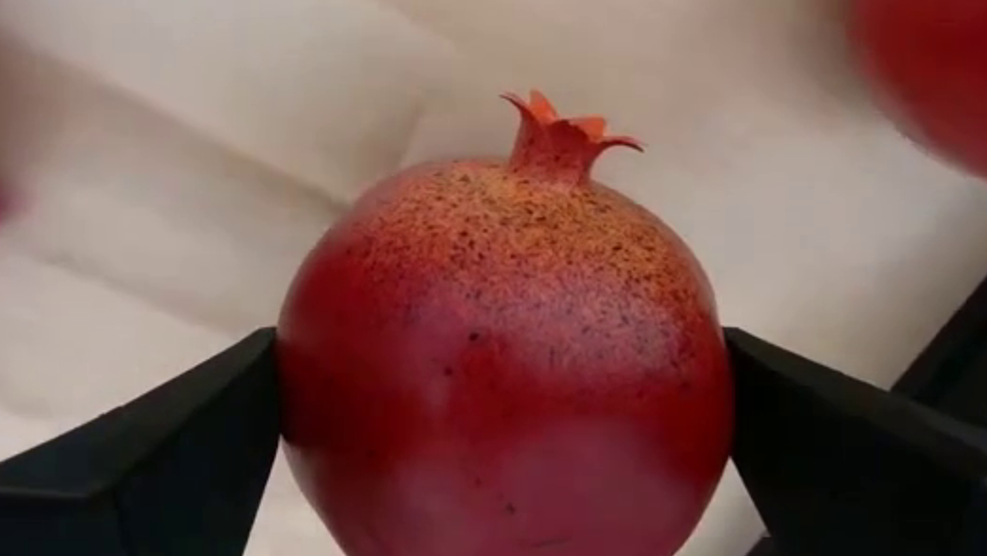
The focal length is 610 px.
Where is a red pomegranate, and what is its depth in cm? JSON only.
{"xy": [503, 358], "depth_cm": 7.9}
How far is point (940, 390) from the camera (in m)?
0.158
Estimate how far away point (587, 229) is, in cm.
8.5
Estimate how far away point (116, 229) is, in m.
0.146
